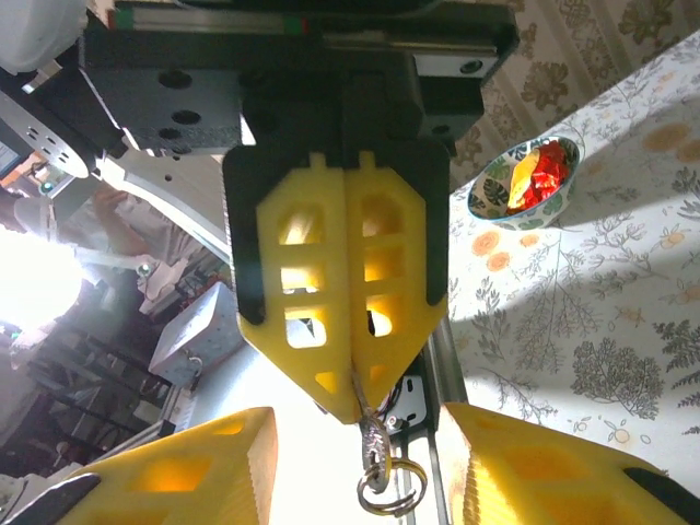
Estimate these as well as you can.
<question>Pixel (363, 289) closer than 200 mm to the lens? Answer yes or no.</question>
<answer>yes</answer>
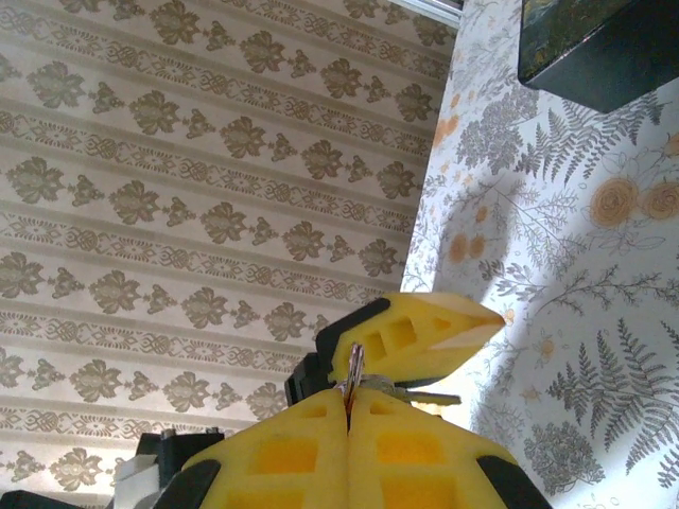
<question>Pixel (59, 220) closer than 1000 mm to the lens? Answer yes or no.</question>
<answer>yes</answer>
